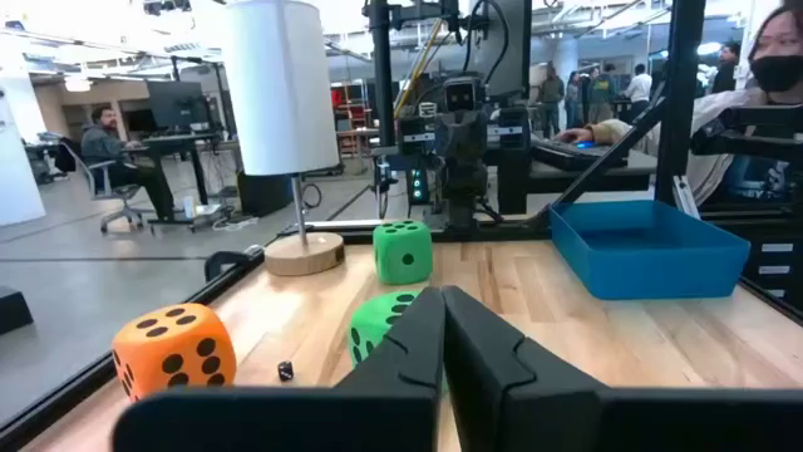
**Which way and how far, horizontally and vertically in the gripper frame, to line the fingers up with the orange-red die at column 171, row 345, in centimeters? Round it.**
The gripper should go 21 centimeters left and 15 centimeters down.

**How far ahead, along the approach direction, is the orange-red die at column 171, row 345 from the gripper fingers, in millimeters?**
Looks like 191 millimeters.

